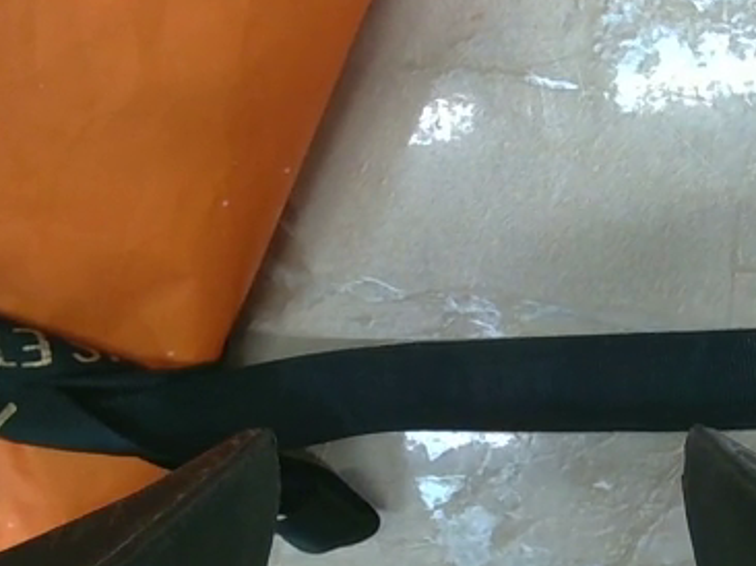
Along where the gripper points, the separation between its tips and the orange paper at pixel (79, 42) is 6.1 cm.
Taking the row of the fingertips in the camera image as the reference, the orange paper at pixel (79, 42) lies above it.
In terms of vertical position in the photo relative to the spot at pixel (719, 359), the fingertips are further down.
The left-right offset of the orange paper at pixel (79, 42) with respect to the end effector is 7.6 cm left.
